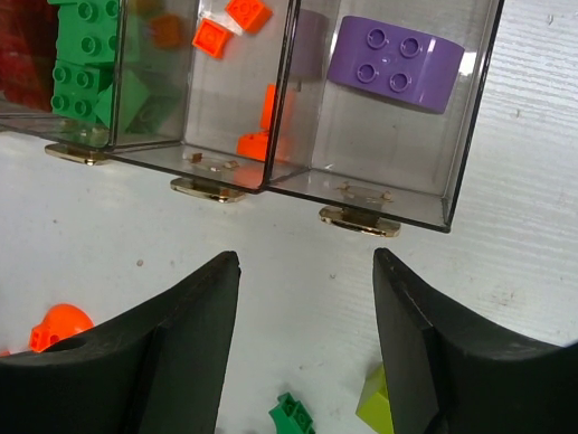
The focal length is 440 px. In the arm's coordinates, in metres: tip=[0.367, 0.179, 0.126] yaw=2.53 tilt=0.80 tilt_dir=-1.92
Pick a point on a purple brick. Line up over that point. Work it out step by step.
Purple brick: pixel (387, 59)
Spot straight below the gripper: (339, 232)
Offset right in the image ≈ 0.019 m
Offset up in the image ≈ 0.078 m
Image right, in the arm's axes = (cos(yaw), sin(yaw)) = (cos(2.53), sin(2.53)) = (-0.819, 0.574)
Image up, in the arm's axes = (-sin(yaw), cos(yaw)) = (-0.574, -0.819)
Move = offset right × image right + offset up × image up = 0.019 × (-0.819, 0.574) + 0.078 × (-0.574, -0.819) = (-0.060, -0.053) m
New position = tip + move = (0.367, 0.179) + (-0.060, -0.053) = (0.307, 0.126) m
Length of the move = √((-0.060)² + (-0.053)²) = 0.080 m
Lined up before the move (within 0.02 m)? 0.080 ≥ 0.02, so no
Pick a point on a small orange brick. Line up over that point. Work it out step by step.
Small orange brick: pixel (247, 9)
Spot straight below the gripper: (339, 232)
Offset right in the image ≈ -0.053 m
Offset up in the image ≈ 0.109 m
Image right, in the arm's axes = (cos(yaw), sin(yaw)) = (cos(2.53), sin(2.53)) = (-0.819, 0.574)
Image up, in the arm's axes = (-sin(yaw), cos(yaw)) = (-0.574, -0.819)
Move = offset right × image right + offset up × image up = -0.053 × (-0.819, 0.574) + 0.109 × (-0.574, -0.819) = (-0.019, -0.120) m
New position = tip + move = (0.367, 0.179) + (-0.019, -0.120) = (0.348, 0.059) m
Length of the move = √((-0.019)² + (-0.120)²) = 0.121 m
Lined up before the move (within 0.02 m)? 0.121 ≥ 0.02, so no
